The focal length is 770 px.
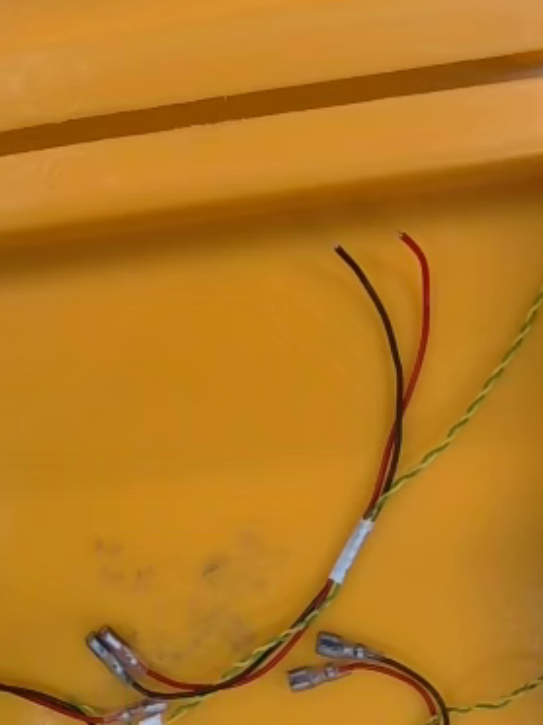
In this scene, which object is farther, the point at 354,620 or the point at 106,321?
the point at 354,620

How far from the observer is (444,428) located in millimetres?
245

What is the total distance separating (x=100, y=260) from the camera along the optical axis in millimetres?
230

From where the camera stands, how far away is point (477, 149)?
166 mm

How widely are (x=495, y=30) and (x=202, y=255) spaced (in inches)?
3.94

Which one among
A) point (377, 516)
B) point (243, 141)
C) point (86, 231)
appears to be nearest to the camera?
point (243, 141)

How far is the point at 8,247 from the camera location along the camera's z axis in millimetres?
227

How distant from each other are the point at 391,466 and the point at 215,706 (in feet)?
0.345

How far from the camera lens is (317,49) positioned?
0.161 m

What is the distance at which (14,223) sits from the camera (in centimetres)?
16.5

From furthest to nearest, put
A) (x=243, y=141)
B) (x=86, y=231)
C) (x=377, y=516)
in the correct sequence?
(x=377, y=516) > (x=86, y=231) > (x=243, y=141)

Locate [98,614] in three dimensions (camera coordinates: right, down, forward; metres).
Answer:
(-0.058, 0.085, 0.250)

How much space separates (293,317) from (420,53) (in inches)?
3.57

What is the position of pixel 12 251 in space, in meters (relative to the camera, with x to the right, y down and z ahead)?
(-0.077, -0.033, 0.228)

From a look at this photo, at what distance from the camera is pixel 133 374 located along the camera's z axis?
236 mm

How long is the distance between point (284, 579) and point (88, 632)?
6.9cm

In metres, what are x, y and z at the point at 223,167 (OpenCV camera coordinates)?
(-0.010, -0.040, 0.164)

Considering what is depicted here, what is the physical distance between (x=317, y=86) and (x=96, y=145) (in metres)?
0.047

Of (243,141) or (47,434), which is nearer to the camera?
(243,141)

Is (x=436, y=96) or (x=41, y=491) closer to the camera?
(x=436, y=96)

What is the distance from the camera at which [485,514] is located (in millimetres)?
251

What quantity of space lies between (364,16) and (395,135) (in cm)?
2.3

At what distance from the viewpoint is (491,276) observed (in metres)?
0.236
